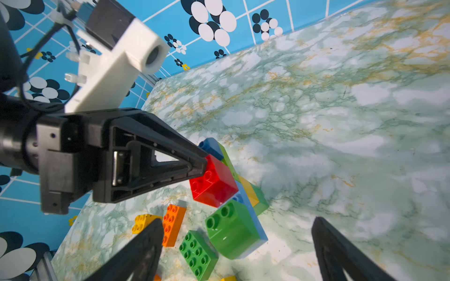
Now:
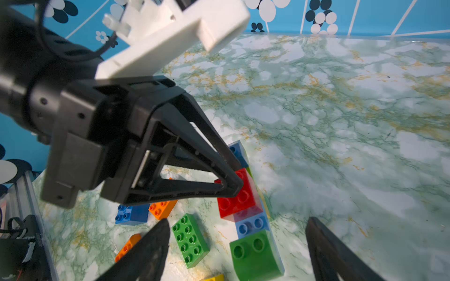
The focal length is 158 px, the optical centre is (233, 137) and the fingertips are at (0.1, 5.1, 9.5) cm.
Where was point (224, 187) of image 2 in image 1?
[189, 168]
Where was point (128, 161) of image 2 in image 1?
[103, 165]
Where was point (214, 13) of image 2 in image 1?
[132, 43]
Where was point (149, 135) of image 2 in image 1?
[112, 139]
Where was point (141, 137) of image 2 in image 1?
[106, 144]
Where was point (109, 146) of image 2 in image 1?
[79, 153]
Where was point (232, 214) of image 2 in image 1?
[206, 196]
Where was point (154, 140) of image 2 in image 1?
[118, 143]
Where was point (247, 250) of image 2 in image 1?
[217, 220]
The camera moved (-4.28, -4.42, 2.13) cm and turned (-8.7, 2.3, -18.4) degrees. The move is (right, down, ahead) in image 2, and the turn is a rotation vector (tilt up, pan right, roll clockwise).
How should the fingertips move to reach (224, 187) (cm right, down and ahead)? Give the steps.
Match in image 1: (189, 168)
Lens distortion: small
Corrected for the turn = (189, 168) rotated by (8.7, -2.3, 18.4) degrees = (179, 128)
Parallax in y = 128 − 187 = -59 px
Pixels from centre = 128 − 137 = -9 px
Depth = (focal length × move down − pixels from centre × move ahead) / parallax = (158 × (-4.42) − (-9) × 2.13) / (-59) = (-698.36 − (-19.17)) / (-59) = -679.19 / (-59) = 11.5 cm
Right of the camera ≈ -0.7 cm
Down from the camera ≈ 3.4 cm
Offset = (right, down, depth) − fingertips = (-0.7, 3.4, 11.5) − (0.1, 5.1, 9.5) = (-0.8, -1.7, 2.0) cm
Between the fingers? no
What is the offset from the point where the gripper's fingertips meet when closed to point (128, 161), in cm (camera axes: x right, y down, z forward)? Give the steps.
Match in image 1: (103, 165)
Lens distortion: small
Corrected for the turn = (103, 165) rotated by (8.7, -2.3, 18.4) degrees = (93, 97)
Parallax in y = 97 − 161 = -64 px
Pixels from centre = 97 − 137 = -40 px
Depth = (focal length × move down − pixels from centre × move ahead) / parallax = (158 × (-4.42) − (-40) × 2.13) / (-64) = (-698.36 − (-85.2)) / (-64) = -613.16 / (-64) = 9.6 cm
Right of the camera = (x − centre x) × depth / focal length = (128 − 233) × 9.6 / 158 = -6.4 cm
Down from the camera = (y − centre y) × depth / focal length = (161 − 137) × 9.6 / 158 = 1.5 cm
Offset = (right, down, depth) − fingertips = (-6.4, 1.5, 9.6) − (0.1, 5.1, 9.5) = (-6.5, -3.6, 0.1) cm
Between the fingers? no
